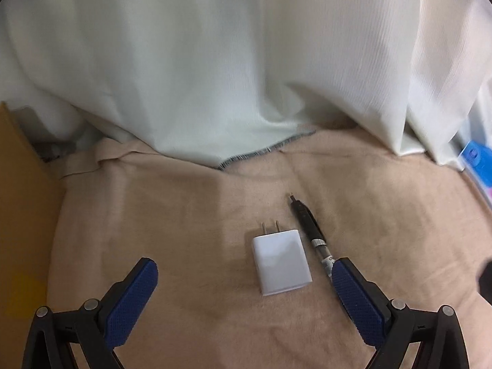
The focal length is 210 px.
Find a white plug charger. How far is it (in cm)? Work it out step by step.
Location: (281, 266)
Edges: (254, 262), (304, 250)
Size in the image = √((304 − 254)² + (262 − 250)²) = 51 px
Physical size ≈ 4.0 cm
Depth = focal length × physical size / size in the image = 210 × 4.0 / 51 = 16.5 cm
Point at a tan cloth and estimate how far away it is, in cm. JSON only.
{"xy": [207, 334], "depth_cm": 14.5}
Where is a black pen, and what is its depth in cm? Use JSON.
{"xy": [309, 229], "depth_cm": 18.3}
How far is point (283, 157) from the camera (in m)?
0.241
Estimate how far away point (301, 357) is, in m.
0.132
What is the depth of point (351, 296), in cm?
7.9
